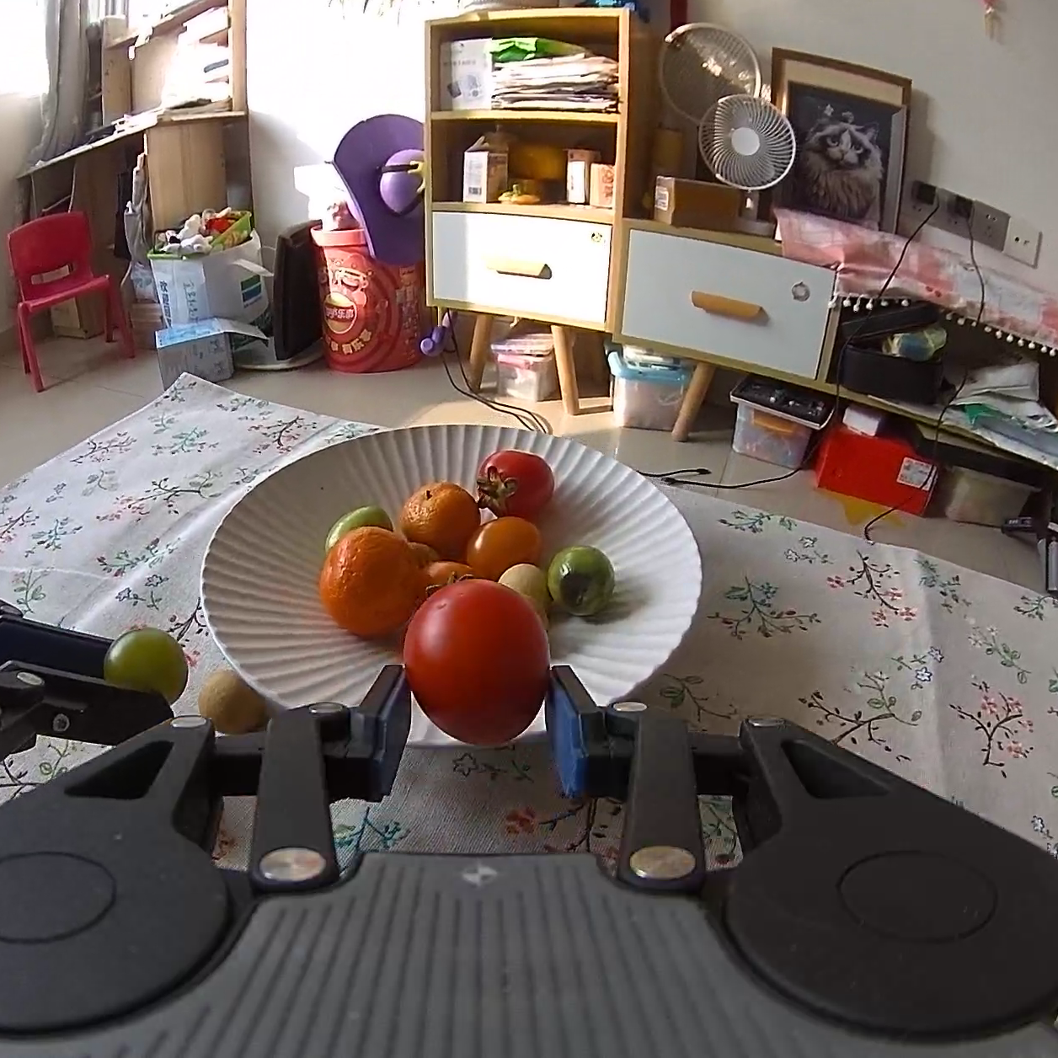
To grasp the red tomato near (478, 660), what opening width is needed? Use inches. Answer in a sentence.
That'd be about 1.2 in.
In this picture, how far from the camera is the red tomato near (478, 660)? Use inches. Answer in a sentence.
It's 5.0 in away.
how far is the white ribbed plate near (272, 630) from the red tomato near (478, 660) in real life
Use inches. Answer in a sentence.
I get 5.0 in.
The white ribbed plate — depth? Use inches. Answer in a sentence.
The white ribbed plate sits about 9.0 in away.
